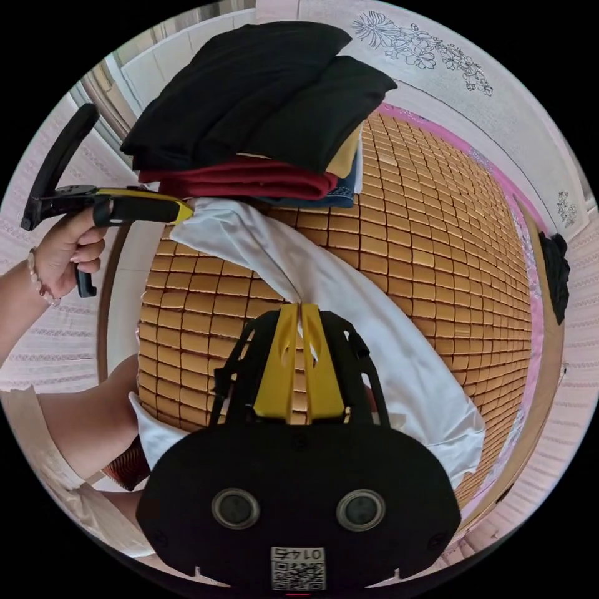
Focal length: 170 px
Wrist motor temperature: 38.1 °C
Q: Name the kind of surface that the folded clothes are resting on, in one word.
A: Mat
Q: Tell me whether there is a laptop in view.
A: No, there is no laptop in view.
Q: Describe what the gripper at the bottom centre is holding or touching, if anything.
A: Its yellow jaws are at a piece of smooth white fabric and appear to be gripping it.
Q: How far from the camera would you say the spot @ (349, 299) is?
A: 0.193 metres
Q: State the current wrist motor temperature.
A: 38.1 °C
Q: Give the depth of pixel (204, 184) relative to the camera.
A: 0.163 metres
